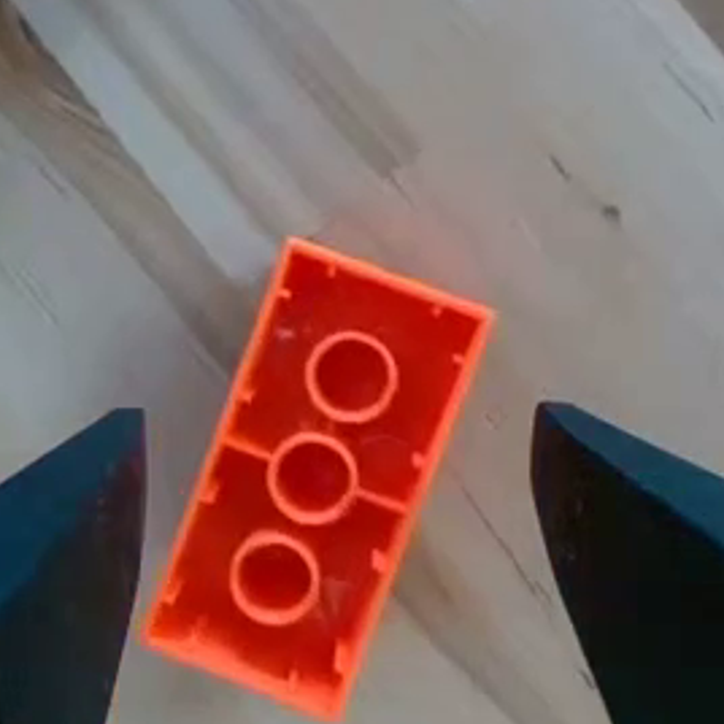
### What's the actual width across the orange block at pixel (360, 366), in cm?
3.1 cm

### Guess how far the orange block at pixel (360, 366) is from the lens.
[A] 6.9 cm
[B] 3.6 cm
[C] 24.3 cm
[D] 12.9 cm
[D]

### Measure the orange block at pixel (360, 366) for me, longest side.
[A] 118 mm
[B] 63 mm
[B]

